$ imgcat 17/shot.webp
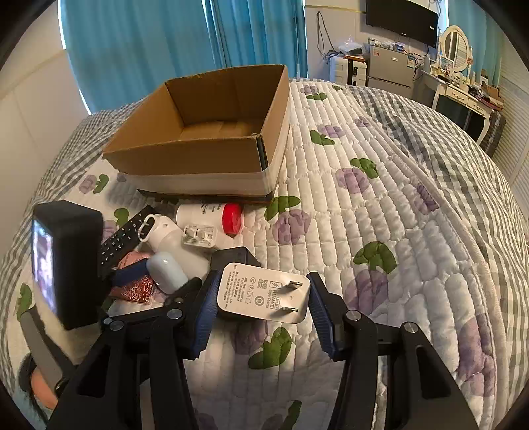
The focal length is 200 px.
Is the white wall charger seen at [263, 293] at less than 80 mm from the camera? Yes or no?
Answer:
no
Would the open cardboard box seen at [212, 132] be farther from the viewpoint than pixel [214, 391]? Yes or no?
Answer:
yes
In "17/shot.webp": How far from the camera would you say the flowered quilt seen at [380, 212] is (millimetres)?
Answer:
179
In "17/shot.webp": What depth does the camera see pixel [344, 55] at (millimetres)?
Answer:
1112
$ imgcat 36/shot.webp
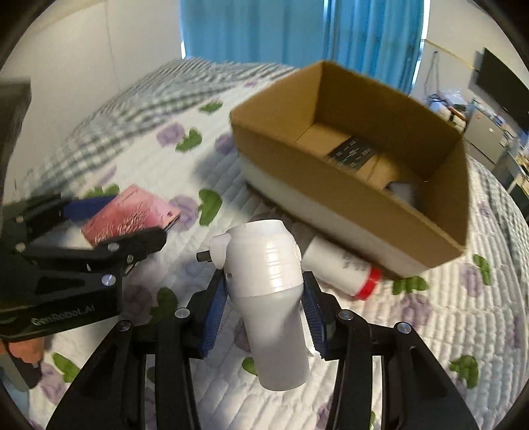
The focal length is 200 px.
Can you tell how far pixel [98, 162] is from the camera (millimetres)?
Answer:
161
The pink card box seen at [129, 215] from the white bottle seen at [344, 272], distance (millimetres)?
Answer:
183
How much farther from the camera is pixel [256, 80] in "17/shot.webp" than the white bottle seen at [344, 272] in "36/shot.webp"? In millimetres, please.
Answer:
93
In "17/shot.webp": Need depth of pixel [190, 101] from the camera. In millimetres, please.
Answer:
299
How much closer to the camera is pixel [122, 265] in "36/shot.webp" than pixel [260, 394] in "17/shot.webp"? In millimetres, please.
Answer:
44
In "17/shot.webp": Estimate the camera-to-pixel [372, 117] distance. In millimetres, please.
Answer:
320
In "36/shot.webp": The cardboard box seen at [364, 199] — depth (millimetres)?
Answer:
125
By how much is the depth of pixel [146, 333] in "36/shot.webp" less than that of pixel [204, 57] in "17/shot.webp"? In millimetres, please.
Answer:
1338
